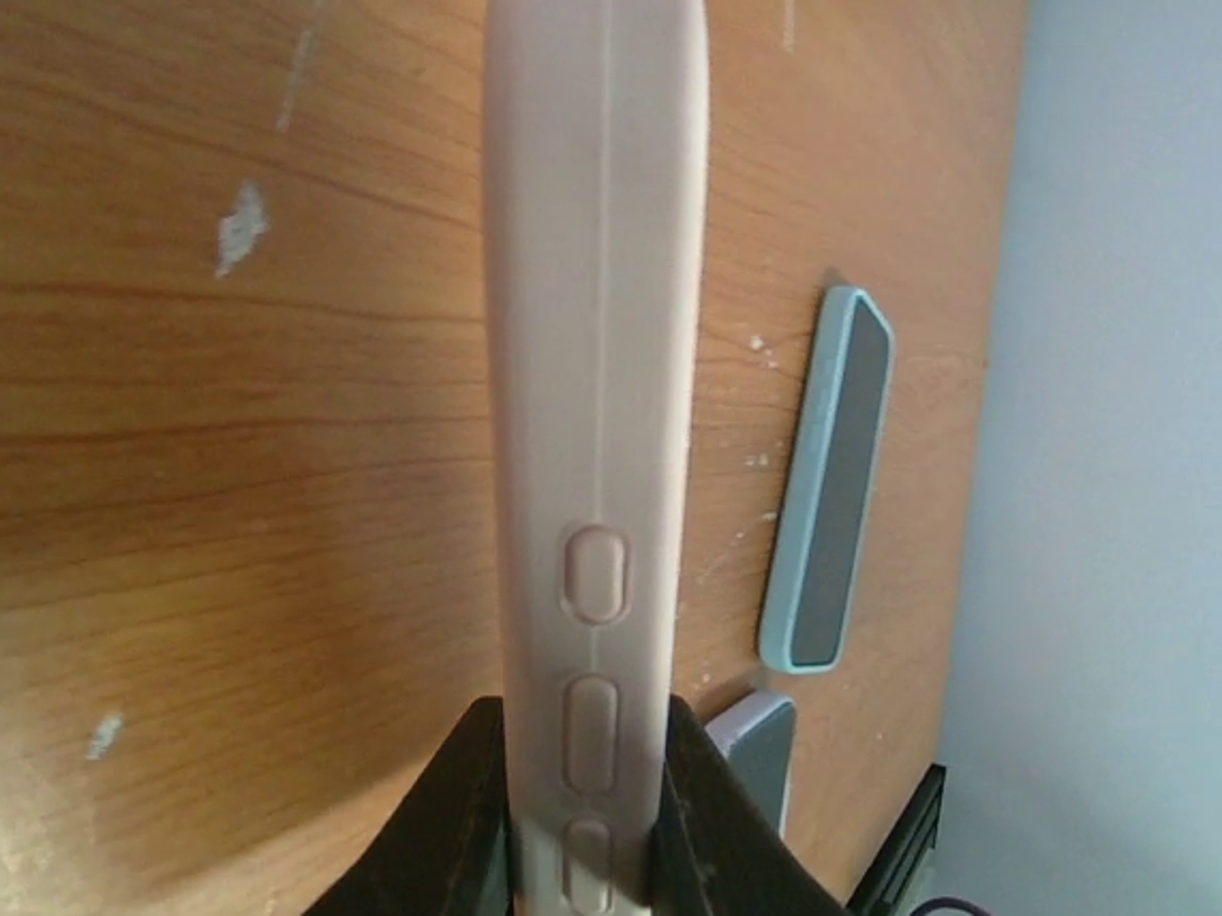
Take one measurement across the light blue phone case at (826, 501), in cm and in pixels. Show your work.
True span: about 14.9 cm
Endpoints: (795, 672), (865, 293)
Apparent span = sqrt((865 - 795)^2 + (672 - 293)^2) = 385 px
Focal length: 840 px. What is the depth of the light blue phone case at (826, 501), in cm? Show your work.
Depth = focal length * true span / apparent span = 840 * 14.9 / 385 = 32.5 cm
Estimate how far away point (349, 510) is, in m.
0.141
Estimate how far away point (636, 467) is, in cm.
5.1
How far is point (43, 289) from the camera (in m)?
0.098
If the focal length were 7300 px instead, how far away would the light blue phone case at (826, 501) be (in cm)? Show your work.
Depth = focal length * true span / apparent span = 7300 * 14.9 / 385 = 282.5 cm
